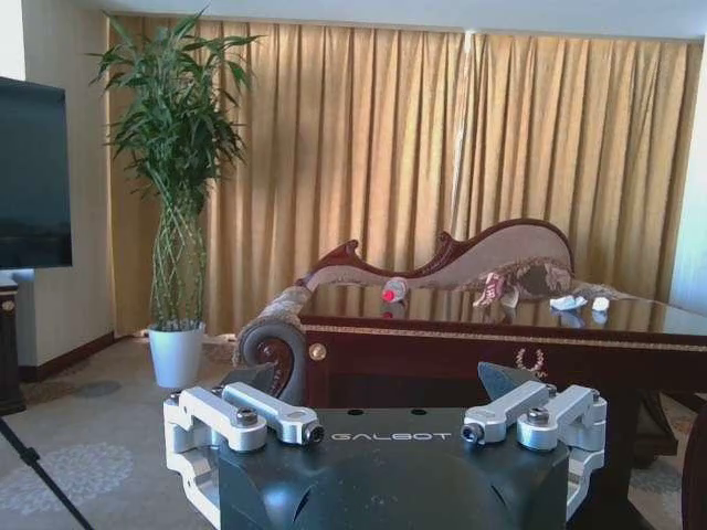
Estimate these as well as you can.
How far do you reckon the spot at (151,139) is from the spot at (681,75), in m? Roughly 3.541 metres in a straight line.
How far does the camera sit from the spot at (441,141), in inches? It's about 121.8 inches away.
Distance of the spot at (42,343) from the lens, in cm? Close to 259.0 centimetres.
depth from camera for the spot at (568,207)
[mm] Close to 3162 millimetres.
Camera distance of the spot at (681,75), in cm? It's 304.9 centimetres away.
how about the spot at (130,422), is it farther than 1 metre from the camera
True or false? True.
